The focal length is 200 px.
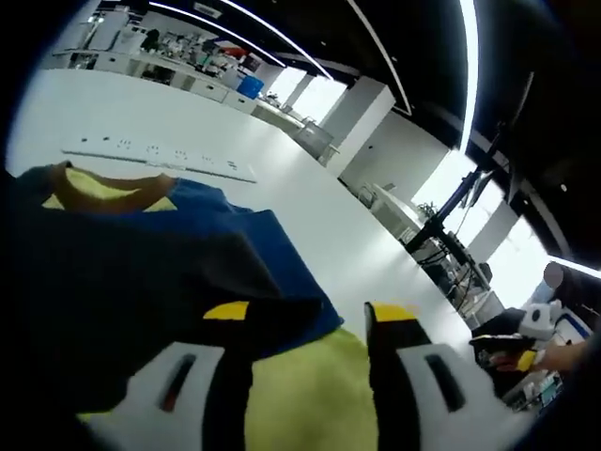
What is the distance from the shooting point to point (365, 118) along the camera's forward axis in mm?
3814

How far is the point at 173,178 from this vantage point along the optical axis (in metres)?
0.161

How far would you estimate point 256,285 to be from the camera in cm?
13.6

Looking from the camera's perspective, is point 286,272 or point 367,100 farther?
point 367,100

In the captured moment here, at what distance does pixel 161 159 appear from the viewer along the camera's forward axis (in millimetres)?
180

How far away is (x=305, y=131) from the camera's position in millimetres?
2629

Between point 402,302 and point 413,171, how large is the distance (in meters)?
4.752

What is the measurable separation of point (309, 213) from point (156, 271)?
25.0 centimetres

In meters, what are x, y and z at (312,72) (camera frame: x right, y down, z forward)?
(0.131, -4.936, 5.293)

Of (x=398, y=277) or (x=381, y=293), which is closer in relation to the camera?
(x=381, y=293)

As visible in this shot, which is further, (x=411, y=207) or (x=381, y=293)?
(x=411, y=207)

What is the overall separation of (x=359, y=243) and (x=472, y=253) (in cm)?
452.8

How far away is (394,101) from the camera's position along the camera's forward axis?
3908 millimetres

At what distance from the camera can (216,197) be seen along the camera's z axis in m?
0.184

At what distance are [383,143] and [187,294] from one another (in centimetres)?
530.9

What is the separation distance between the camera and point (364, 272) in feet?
0.912

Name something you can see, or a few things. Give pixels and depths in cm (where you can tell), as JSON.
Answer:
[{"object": "white table", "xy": [310, 216], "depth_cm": 31.4}, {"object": "garment", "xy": [178, 255], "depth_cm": 11.2}, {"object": "yellow template", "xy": [310, 395]}]

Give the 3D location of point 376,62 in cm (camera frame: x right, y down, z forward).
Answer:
(136.5, -317.9, 286.9)
